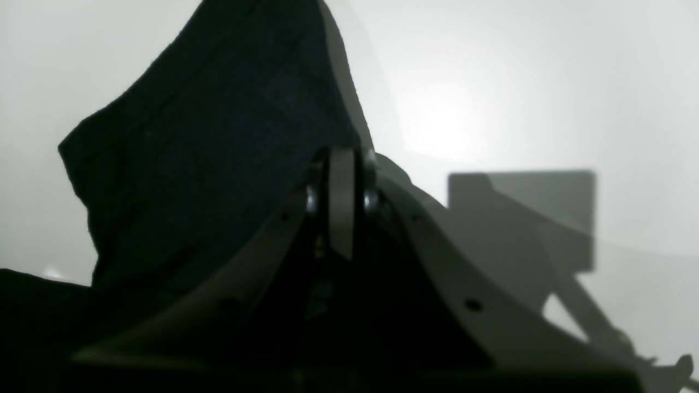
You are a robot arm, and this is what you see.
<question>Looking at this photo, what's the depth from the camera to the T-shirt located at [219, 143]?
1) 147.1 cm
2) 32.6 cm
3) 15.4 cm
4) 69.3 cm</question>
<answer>3</answer>
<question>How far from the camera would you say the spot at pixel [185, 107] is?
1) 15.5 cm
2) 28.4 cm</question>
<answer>1</answer>
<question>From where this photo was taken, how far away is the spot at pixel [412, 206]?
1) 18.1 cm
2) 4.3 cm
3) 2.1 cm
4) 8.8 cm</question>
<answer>4</answer>
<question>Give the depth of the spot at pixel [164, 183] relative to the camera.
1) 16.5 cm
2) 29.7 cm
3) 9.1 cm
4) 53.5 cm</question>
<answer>1</answer>
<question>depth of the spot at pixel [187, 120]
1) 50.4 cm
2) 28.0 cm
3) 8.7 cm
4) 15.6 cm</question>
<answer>4</answer>
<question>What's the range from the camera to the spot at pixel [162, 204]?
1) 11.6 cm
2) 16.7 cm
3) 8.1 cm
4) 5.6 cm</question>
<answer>2</answer>
